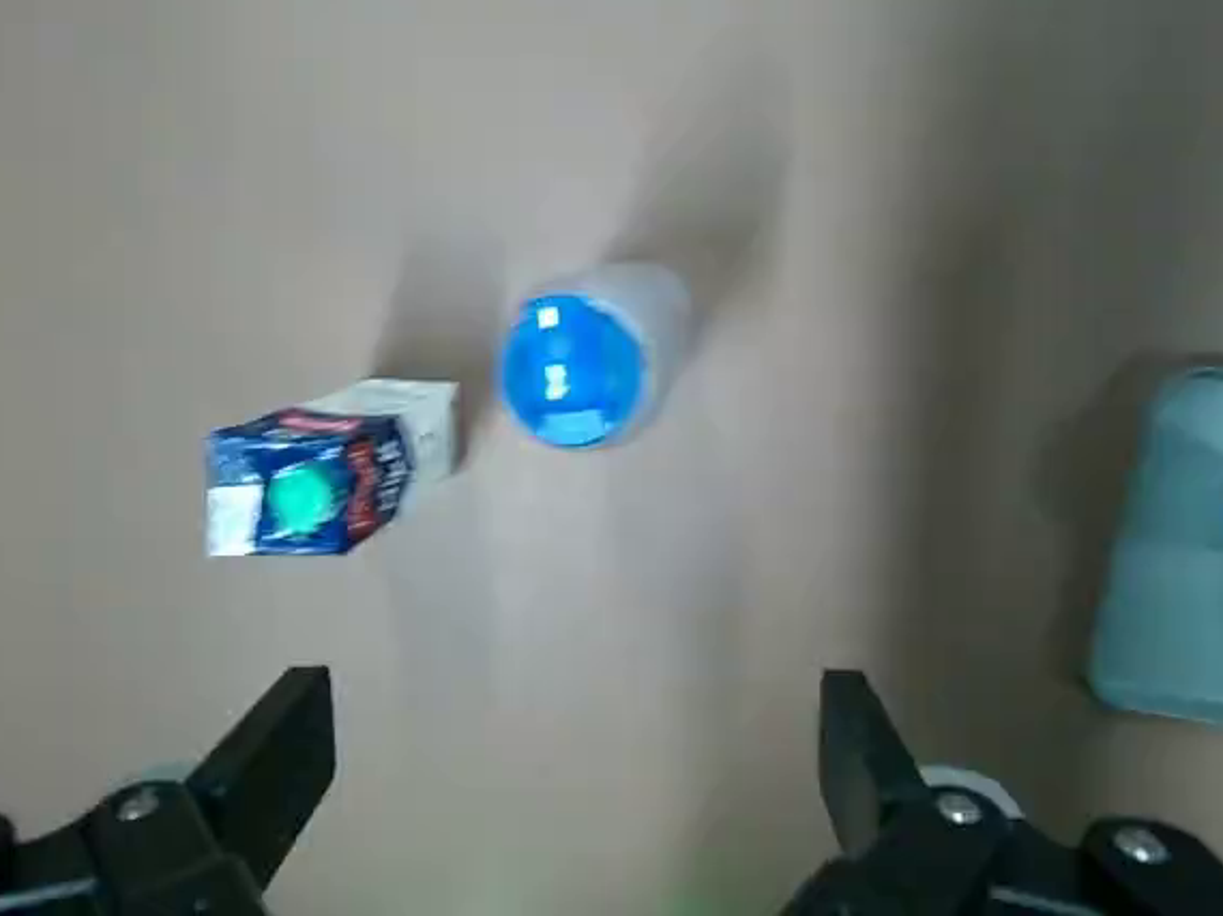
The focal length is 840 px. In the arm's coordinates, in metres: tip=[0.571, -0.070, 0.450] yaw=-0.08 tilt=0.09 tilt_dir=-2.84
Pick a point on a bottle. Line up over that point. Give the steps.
Bottle: pixel (595, 346)
Spot straight below the gripper: (680, 382)
Error right in the image ≈ -0.026 m
Error up in the image ≈ 0.046 m
Image right, in the arm's axes = (cos(yaw), sin(yaw)) = (cos(-0.08), sin(-0.08)) = (0.997, -0.080)
Image up, in the arm's axes = (-sin(yaw), cos(yaw)) = (0.080, 0.997)
Move = error right · image right + error up · image up = -0.026 · (0.997, -0.080) + 0.046 · (0.080, 0.997) = (-0.022, 0.048) m
Target = tip + move = (0.571, -0.070) + (-0.022, 0.048) = (0.549, -0.022) m
Distance to move = √((-0.022)² + 0.048²) = 0.053 m
Lined up already (within 0.02 m)? 0.053 ≥ 0.02, so no
